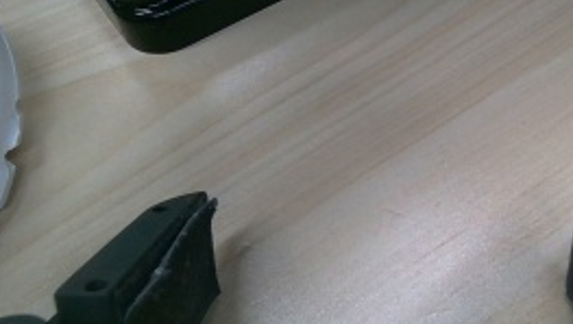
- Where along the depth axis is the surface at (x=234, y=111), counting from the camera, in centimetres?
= 13.0
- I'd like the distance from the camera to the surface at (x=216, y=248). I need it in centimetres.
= 11.0
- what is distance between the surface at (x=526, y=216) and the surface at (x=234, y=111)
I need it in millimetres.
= 79
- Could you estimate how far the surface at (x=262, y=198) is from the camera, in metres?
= 0.115
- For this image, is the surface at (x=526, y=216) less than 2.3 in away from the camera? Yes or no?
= no
